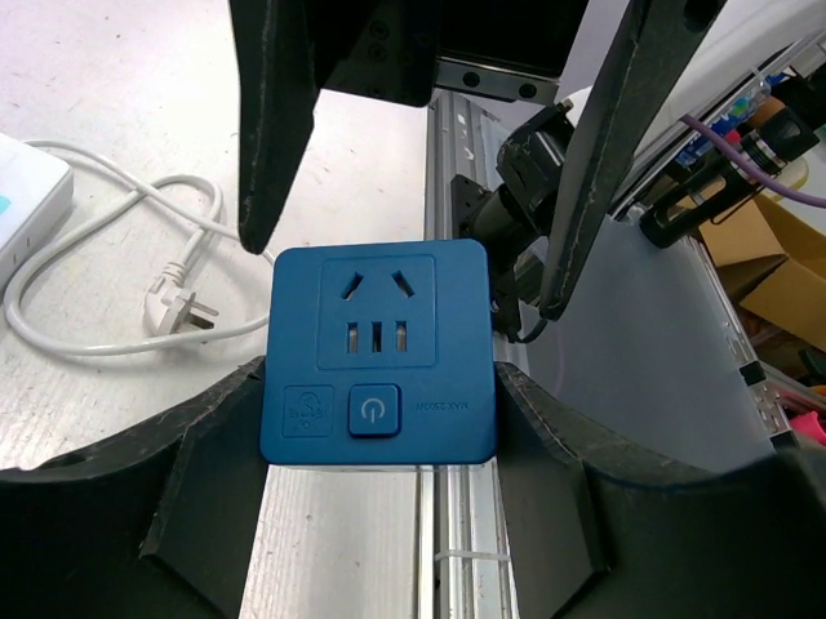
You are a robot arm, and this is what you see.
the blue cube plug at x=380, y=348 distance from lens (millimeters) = 130
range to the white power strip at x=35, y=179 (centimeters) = 27
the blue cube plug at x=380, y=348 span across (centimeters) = 6
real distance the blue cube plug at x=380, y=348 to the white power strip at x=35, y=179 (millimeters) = 252
